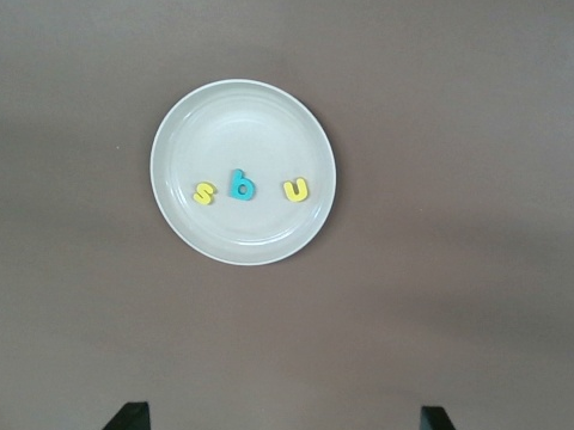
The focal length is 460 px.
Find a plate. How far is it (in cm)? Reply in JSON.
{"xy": [240, 165], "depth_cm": 50.9}
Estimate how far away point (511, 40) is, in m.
0.46
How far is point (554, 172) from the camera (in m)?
0.50
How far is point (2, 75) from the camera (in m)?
0.49
